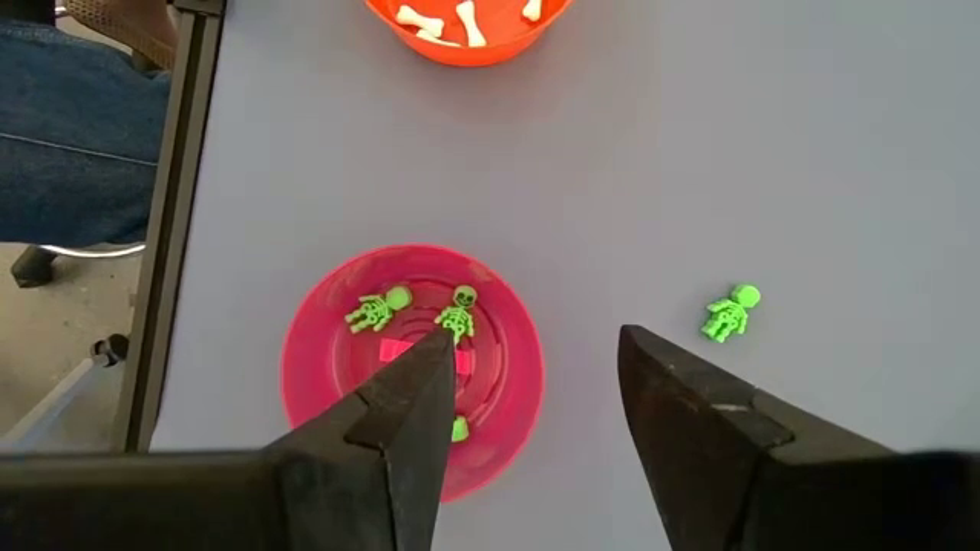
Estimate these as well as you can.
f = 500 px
Q: From the spot where the gripper fingertips meet, where is the small green skeleton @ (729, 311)? I want three numbers in cm, along the camera axes x right, y down, z forward.
A: 11.8, 0.2, 15.2
Q: From the gripper's fingertips, what is the position of the tiny green skeleton trinket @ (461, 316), in cm? Axes: x right, y down, z forward.
A: -2.3, 0.3, 14.3
